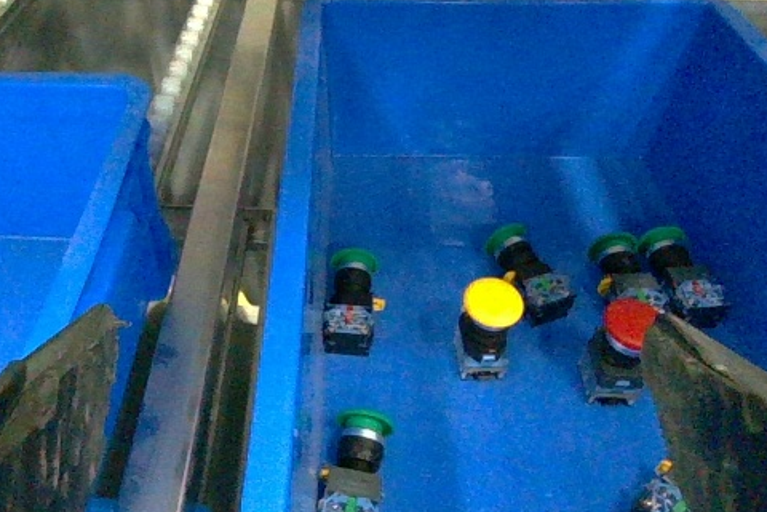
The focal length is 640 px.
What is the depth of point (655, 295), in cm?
47.4
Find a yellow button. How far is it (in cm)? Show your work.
Pixel: (491, 304)
Endpoints: (472, 282), (513, 324)
Size in the image = √((513 − 472)² + (324 − 282)²) = 59 px
True size ≈ 3.8 cm
Depth = focal length × true size ÷ size in the image = 640 × 3.8 ÷ 59 = 41.2 cm
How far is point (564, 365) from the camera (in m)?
0.46
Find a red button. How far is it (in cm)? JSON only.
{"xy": [630, 325], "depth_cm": 39.7}
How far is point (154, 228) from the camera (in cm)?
45.2
